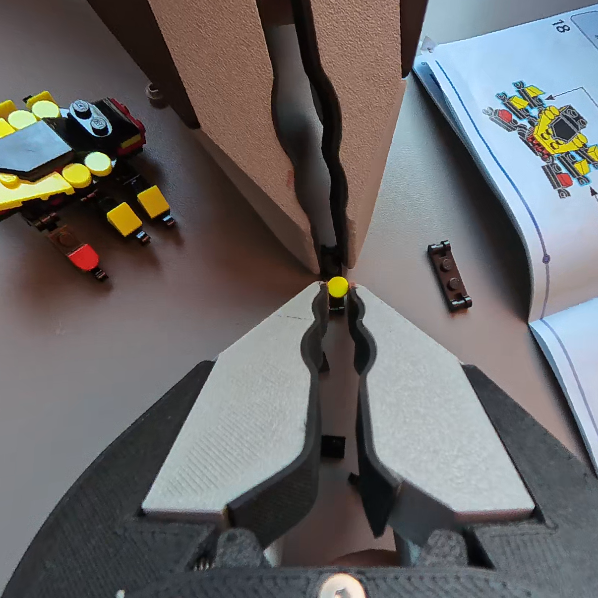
measured depth of the surface at (556, 187) ... 145 mm
the surface at (163, 175) depth value ... 171 mm
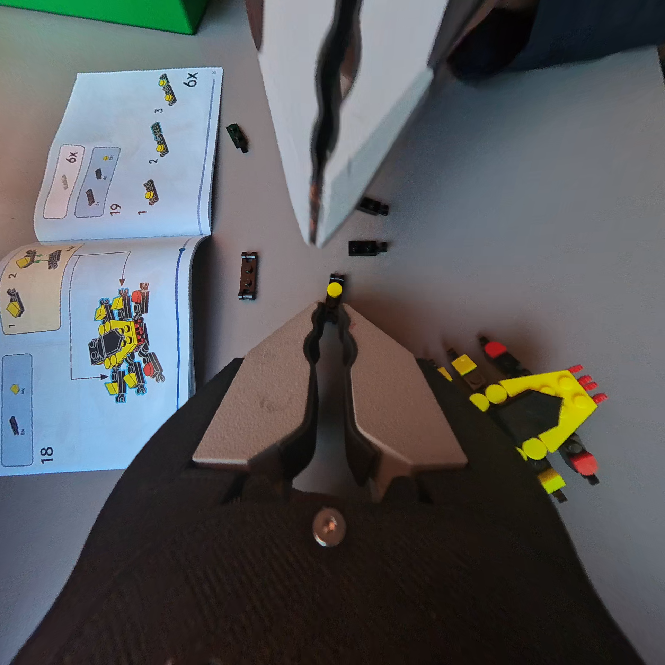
measured depth of the surface at (488, 254) ... 162 mm
the surface at (89, 417) depth value ... 136 mm
